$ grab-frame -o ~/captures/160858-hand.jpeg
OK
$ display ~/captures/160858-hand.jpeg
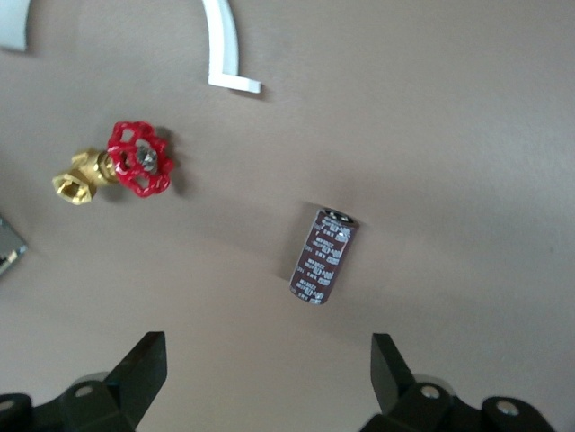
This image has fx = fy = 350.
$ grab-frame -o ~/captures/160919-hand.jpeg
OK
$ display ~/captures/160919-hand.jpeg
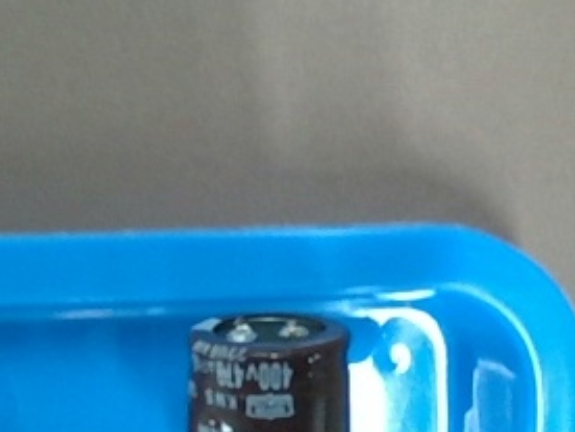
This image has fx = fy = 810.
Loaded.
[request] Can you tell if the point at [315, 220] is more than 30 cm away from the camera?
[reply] no
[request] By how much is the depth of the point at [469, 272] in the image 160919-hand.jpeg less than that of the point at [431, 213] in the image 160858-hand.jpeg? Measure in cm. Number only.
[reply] 7.2
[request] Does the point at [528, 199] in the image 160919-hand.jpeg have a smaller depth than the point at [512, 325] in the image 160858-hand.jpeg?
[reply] yes
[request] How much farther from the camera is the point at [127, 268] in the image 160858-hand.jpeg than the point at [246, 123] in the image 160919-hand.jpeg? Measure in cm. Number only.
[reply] 9.0
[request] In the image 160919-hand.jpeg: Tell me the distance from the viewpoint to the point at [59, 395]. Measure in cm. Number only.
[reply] 19.8
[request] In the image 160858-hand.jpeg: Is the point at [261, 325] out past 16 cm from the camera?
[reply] yes
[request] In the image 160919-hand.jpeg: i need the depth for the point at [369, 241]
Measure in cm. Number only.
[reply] 16.7
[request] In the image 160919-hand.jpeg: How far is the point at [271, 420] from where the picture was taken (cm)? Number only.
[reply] 13.4
